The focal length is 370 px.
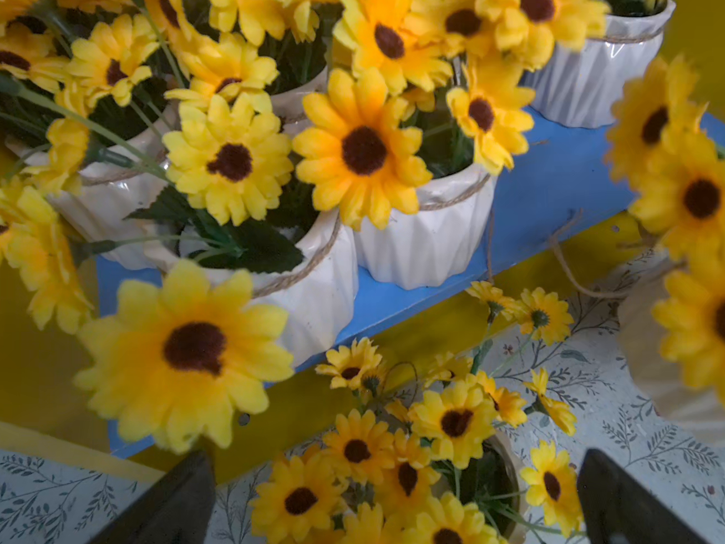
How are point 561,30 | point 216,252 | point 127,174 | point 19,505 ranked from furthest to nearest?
point 19,505, point 127,174, point 216,252, point 561,30

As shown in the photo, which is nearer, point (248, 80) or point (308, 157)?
point (308, 157)

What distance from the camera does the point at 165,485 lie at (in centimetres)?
8.5

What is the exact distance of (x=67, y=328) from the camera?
10.6 cm

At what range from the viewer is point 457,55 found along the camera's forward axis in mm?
109

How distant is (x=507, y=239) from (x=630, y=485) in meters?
0.185

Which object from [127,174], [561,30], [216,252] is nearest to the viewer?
[561,30]

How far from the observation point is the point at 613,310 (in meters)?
0.362

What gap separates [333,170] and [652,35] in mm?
277

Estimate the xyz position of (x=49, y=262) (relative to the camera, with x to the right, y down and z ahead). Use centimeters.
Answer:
(-8.5, -0.3, 11.0)

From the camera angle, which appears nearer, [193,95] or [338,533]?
[193,95]

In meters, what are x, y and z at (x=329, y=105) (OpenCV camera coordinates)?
(-0.008, -0.039, 0.094)

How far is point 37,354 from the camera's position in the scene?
170 mm

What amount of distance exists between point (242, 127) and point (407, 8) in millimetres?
62

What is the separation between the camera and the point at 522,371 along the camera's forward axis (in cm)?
33.8

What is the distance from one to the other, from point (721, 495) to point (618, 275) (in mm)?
193

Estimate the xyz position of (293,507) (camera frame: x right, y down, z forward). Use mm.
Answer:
(-26, 86, 153)

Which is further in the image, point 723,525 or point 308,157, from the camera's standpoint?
point 723,525

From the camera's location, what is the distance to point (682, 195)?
0.102 m

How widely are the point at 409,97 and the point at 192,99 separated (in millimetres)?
71

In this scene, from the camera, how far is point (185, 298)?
74 mm

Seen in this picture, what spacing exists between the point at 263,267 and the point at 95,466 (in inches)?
5.44

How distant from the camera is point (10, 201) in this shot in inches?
3.88
